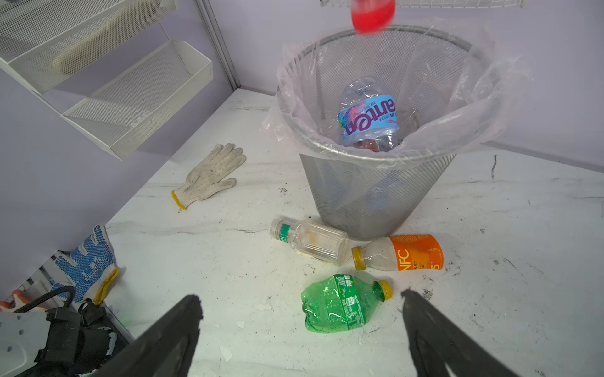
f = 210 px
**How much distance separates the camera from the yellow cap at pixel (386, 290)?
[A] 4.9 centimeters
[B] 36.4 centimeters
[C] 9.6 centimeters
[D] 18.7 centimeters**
B

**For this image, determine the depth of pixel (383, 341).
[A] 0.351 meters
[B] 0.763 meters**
A

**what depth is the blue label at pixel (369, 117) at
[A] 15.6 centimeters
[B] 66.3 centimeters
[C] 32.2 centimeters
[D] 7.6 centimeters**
C

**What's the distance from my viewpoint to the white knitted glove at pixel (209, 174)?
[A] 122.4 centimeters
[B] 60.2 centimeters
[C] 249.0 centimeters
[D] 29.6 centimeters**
B

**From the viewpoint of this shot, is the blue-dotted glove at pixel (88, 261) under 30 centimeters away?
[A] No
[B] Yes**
A

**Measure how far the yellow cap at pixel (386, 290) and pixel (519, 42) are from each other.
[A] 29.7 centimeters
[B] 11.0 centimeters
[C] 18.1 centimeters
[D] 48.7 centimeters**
D

